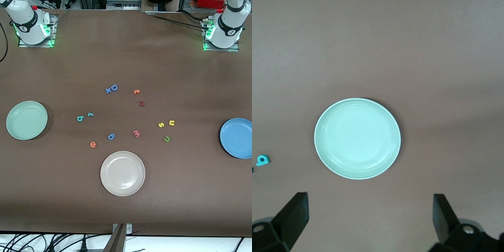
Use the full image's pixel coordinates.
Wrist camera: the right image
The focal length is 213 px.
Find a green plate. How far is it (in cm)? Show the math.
Location: (357, 138)
Opposite edges: (314, 139), (400, 139)
Size in pixels = 400 − 314 = 86 px
Real size ≈ 19.9 cm
Distance = focal length × real size ÷ size in pixels = 213 × 19.9 ÷ 86 = 49.3 cm
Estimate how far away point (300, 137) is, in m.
0.51
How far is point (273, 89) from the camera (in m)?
0.48
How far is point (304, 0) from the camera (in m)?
0.43
